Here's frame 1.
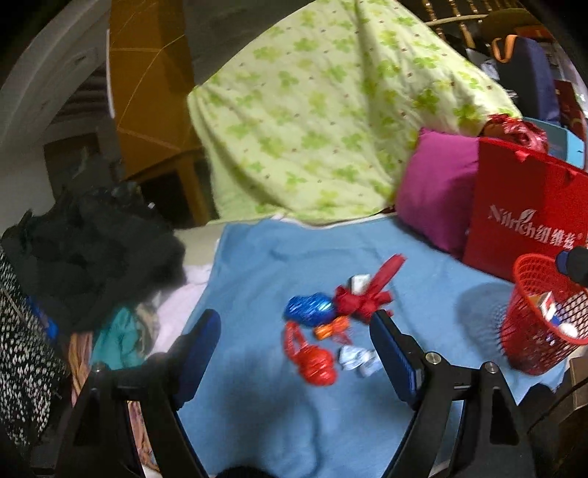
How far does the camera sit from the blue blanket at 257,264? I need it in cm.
Roughly 71.9 cm.
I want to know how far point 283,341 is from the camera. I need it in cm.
Roughly 43.3 cm.
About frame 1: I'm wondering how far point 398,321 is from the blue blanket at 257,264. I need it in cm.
Roughly 46.6 cm.
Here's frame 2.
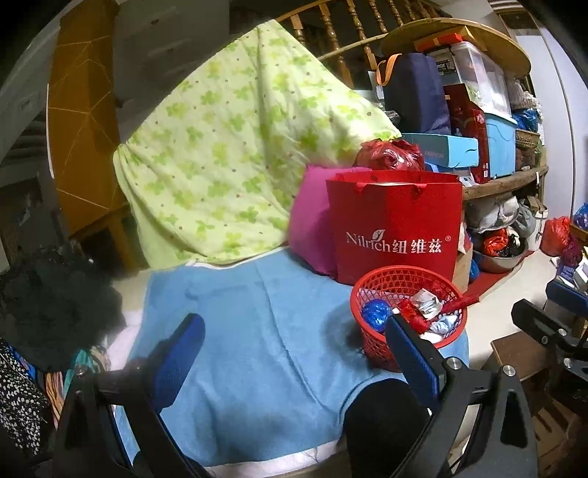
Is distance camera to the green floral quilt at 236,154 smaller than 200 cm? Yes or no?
Yes.
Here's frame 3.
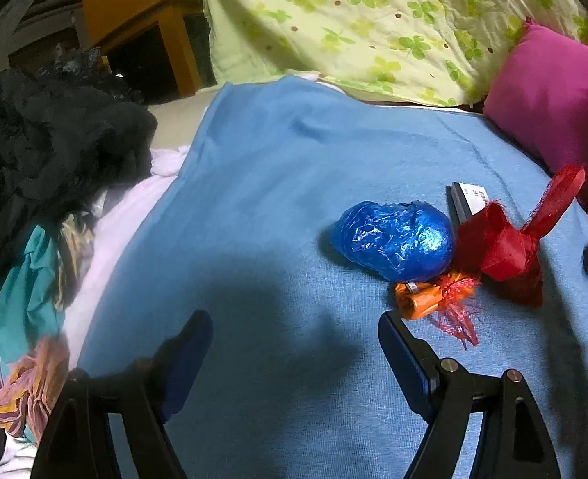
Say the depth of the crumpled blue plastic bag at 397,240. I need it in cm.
Roughly 16.7 cm.
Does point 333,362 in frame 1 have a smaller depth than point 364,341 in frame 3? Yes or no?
No.
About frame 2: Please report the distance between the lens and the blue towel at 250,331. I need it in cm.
Roughly 59.0 cm.
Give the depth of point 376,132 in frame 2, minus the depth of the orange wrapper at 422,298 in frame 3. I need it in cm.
53.4 cm.
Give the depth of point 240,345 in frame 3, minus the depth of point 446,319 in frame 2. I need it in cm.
-15.0 cm.
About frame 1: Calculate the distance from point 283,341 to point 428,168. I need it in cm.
Roughly 64.8 cm.
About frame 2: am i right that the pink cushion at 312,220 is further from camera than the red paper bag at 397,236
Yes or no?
Yes.
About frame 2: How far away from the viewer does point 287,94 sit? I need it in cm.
Roughly 87.9 cm.
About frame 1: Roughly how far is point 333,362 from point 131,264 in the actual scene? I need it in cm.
Roughly 60.3 cm.
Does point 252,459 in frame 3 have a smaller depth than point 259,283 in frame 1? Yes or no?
Yes.
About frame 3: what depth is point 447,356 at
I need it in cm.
Roughly 15.2 cm.
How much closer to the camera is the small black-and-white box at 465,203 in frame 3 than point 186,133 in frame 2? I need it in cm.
79.9 cm.
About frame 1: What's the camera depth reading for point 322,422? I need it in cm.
Roughly 26.7 cm.
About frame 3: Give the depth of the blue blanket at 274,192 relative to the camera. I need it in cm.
Roughly 32.5 cm.
